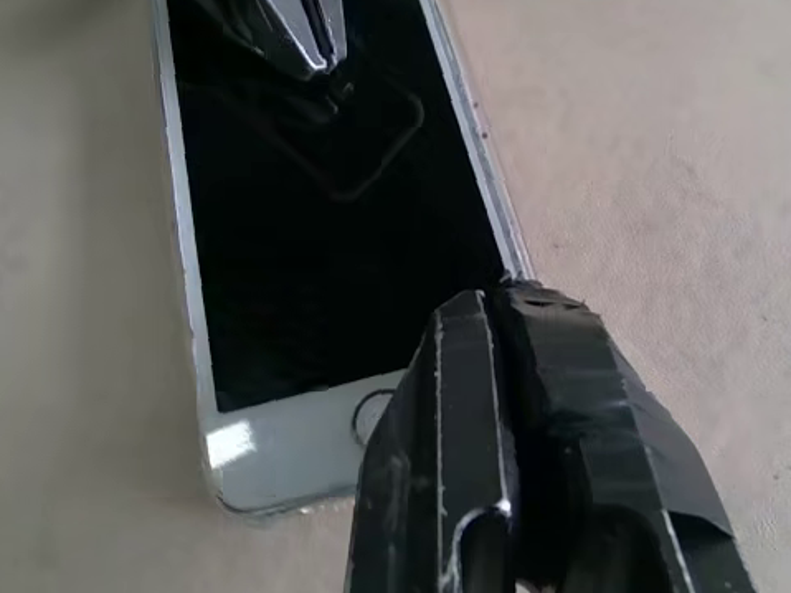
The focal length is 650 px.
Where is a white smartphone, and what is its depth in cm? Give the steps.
Pixel: (311, 291)
Edge pixels: (175, 220), (500, 178)
Apparent size = √((500 - 175)² + (220 - 178)²) = 328 px
Actual size ≈ 5.9 cm
Distance = focal length · actual size / apparent size = 650 · 5.9 / 328 = 11.7 cm
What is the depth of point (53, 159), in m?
0.131
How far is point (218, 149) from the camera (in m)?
0.120
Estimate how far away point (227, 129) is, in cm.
12.1
